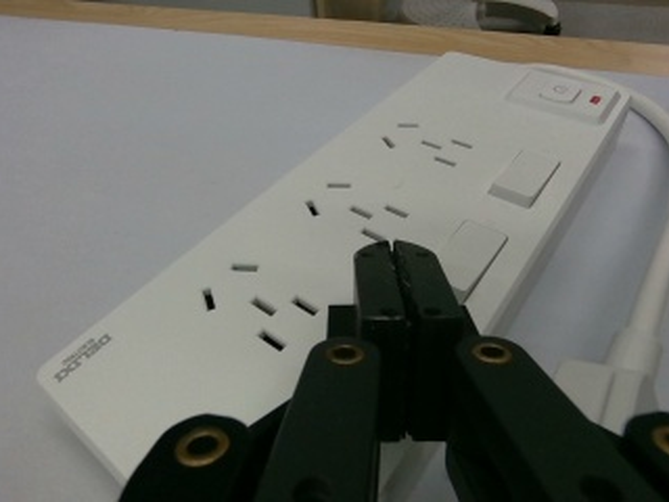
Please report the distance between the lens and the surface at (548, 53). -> 29.9 cm.
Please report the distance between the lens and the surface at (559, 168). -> 15.0 cm.
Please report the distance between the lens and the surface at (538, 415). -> 5.5 cm.
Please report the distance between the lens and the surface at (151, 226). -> 18.3 cm.
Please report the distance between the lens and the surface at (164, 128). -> 23.5 cm.
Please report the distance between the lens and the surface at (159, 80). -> 27.5 cm.
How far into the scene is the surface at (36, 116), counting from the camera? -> It's roughly 25.7 cm from the lens.
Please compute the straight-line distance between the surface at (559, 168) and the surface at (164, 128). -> 18.7 cm or so.
